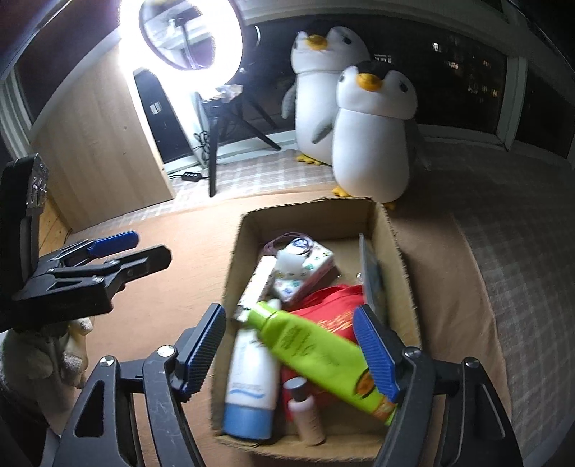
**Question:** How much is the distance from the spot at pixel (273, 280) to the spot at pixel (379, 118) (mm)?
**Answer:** That's roughly 224 millimetres.

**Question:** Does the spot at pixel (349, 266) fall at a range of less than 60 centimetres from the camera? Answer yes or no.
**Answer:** yes

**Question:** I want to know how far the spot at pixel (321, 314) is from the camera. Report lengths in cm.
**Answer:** 19.8 centimetres, roughly.

